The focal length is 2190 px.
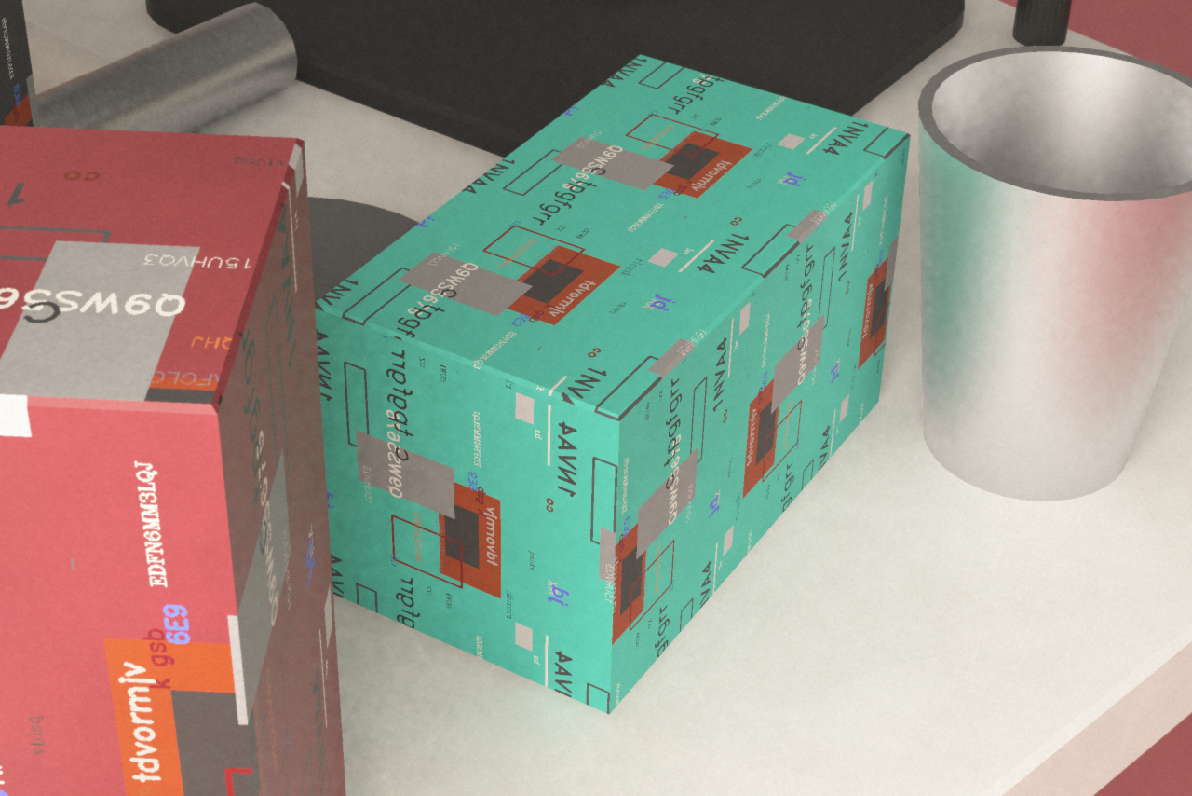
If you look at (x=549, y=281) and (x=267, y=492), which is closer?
(x=267, y=492)

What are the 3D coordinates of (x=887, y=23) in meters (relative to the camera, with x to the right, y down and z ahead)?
(0.089, -0.114, 0.669)

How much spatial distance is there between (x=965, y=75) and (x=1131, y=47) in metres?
1.612

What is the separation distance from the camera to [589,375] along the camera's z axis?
15.88 inches

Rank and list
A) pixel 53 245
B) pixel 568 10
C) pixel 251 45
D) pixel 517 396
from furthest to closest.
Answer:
pixel 568 10 → pixel 251 45 → pixel 517 396 → pixel 53 245

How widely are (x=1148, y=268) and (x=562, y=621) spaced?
142 millimetres

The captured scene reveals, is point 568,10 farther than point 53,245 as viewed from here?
Yes

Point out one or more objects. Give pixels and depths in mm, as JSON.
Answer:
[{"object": "cup", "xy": [1049, 266], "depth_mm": 451}]

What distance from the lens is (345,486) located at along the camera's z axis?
443 mm

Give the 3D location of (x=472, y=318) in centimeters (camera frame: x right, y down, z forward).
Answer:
(-2.4, -1.5, 41.8)

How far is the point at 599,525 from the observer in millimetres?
409

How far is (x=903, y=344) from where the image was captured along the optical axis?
0.545 metres

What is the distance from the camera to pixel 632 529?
41.5 centimetres

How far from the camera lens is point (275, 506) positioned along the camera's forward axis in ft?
0.917

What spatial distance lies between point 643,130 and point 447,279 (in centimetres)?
7.3

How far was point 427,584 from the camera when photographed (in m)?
0.445

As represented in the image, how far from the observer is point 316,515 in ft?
1.032

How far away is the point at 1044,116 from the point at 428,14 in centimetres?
23.4
